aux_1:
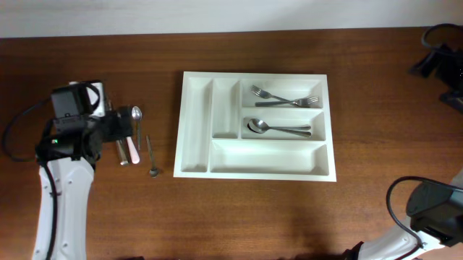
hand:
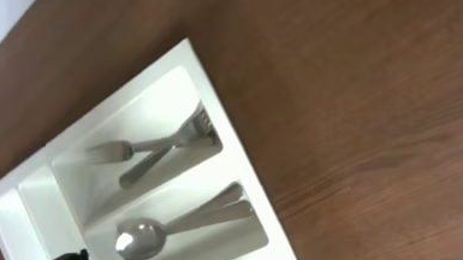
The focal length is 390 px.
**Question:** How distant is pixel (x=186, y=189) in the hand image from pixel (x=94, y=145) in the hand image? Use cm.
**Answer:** 14.3 centimeters

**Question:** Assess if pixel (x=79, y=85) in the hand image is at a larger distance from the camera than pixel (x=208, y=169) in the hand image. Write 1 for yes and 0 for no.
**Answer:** 1

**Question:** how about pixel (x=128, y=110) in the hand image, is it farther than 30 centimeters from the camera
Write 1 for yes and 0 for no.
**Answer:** 1

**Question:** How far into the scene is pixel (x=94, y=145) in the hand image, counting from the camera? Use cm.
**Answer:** 51.6 centimeters

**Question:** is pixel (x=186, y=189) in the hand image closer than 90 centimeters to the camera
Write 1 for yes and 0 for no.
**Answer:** 1

